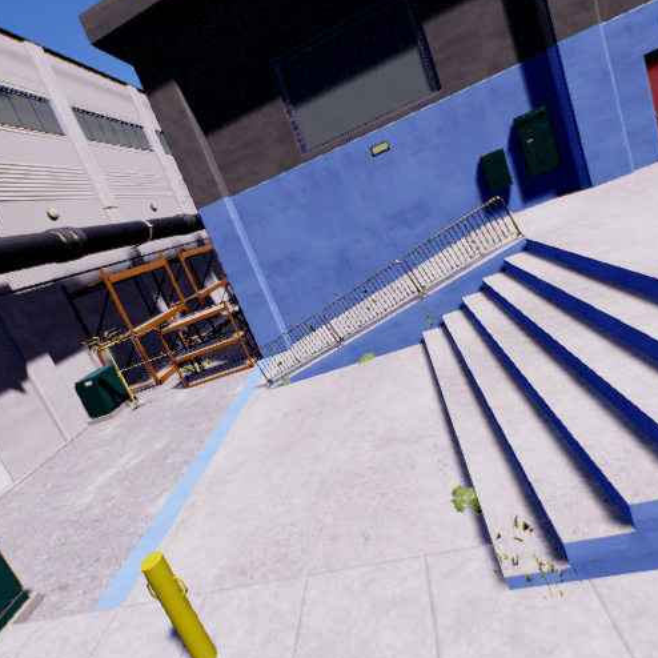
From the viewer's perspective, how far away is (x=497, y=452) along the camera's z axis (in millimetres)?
5162

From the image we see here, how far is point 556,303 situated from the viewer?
6705 mm

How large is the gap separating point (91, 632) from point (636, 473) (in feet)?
19.2

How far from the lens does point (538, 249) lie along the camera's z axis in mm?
8442

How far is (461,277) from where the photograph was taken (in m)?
9.39

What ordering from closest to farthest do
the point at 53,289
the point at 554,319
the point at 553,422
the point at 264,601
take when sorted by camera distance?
1. the point at 264,601
2. the point at 553,422
3. the point at 554,319
4. the point at 53,289

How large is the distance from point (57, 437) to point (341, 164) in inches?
478

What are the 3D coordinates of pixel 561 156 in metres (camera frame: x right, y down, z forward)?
(5.99, -4.52, 11.67)

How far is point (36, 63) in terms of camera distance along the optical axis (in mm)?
17132

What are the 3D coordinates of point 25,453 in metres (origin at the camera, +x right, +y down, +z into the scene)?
(-8.86, 3.62, 11.70)

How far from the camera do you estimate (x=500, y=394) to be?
19.1 ft

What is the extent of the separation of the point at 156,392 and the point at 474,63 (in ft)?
46.0

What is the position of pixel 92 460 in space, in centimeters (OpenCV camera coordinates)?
(-625, 344, 1073)

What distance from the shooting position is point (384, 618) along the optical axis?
3.82m

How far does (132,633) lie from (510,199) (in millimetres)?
12431

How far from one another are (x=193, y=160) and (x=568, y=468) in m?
11.7

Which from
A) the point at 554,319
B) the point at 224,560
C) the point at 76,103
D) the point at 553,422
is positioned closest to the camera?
the point at 553,422

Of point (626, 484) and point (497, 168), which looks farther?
point (497, 168)

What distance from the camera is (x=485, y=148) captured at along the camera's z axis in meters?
11.8

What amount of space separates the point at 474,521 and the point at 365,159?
10.1 meters

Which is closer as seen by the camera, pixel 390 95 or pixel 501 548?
pixel 501 548

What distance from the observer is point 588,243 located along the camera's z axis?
279 inches

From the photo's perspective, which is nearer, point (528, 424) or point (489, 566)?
point (489, 566)
